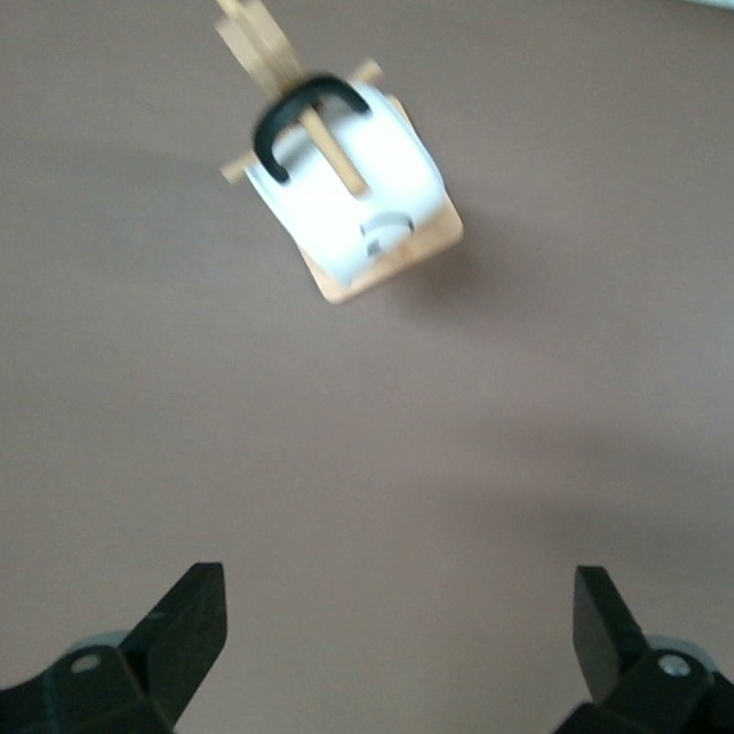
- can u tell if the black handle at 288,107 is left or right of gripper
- left
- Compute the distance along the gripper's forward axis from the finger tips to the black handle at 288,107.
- 14.3 cm
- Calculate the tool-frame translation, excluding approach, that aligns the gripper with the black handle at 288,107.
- left 6.4 cm, then up 18.2 cm
